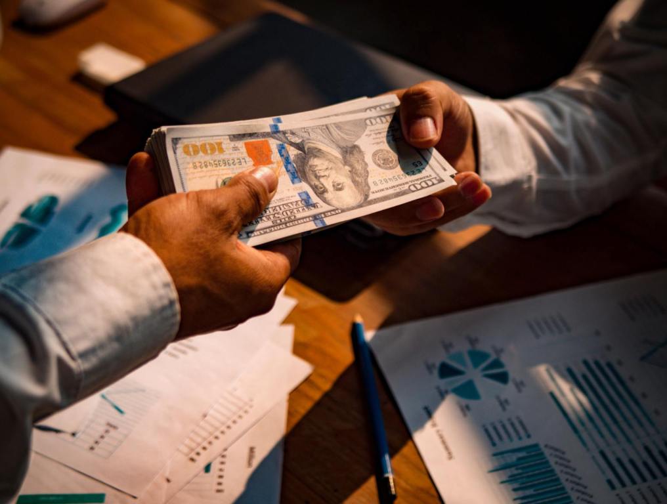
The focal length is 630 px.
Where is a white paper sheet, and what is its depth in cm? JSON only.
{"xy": [153, 405], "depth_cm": 50.6}
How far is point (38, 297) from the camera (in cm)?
36.9
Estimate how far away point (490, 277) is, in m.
0.61
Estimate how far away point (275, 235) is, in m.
0.47
